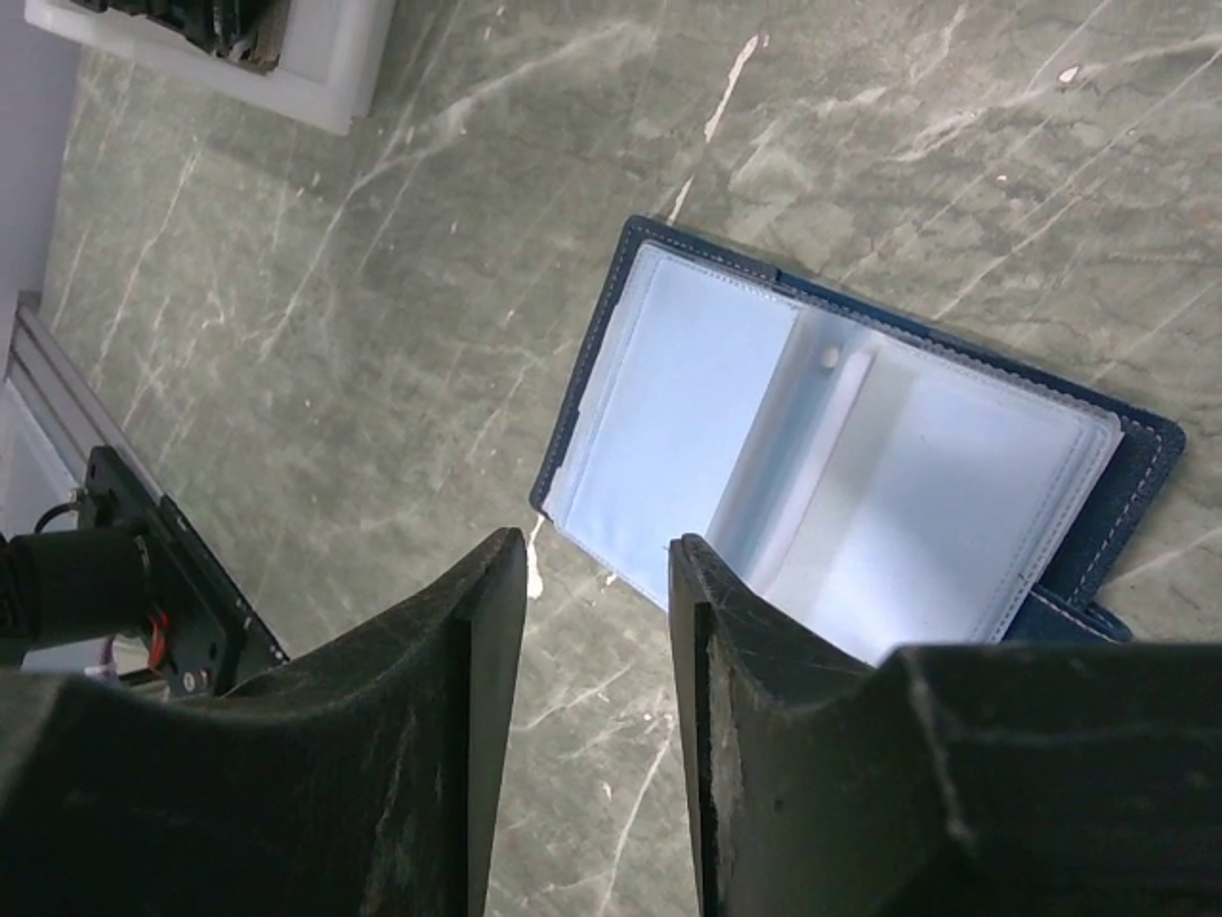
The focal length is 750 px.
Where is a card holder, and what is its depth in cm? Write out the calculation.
Pixel: (774, 419)
Opposite edges: (572, 381), (1092, 577)
Apparent size = √((1092 − 572)² + (577 − 381)²) = 556 px
True size ≈ 15.5 cm
Distance from the camera = focal length × true size ÷ apparent size = 750 × 15.5 ÷ 556 = 20.9 cm
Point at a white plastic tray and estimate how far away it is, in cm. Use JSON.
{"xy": [325, 81], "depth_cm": 30.9}
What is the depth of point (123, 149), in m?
0.467
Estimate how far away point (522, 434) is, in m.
0.269
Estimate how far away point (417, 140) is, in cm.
29.9
